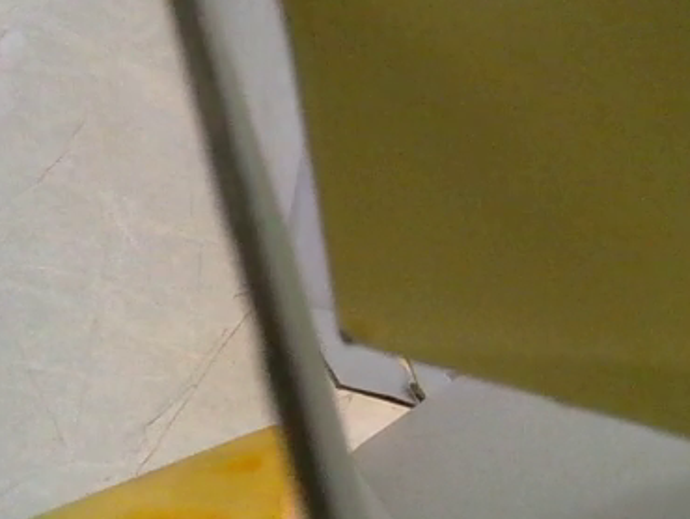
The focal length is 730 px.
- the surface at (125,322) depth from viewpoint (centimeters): 16
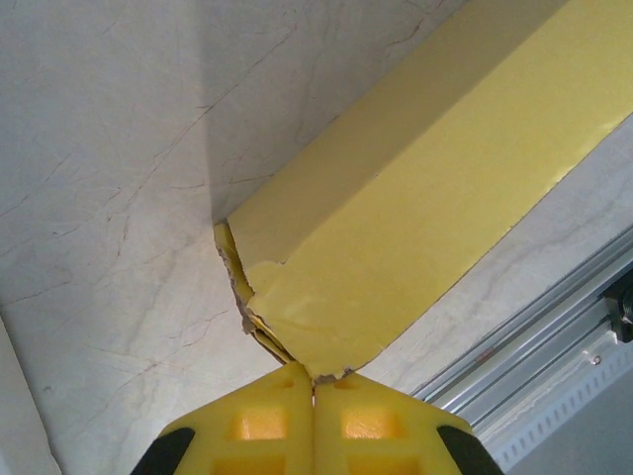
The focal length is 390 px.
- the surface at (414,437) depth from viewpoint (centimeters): 6
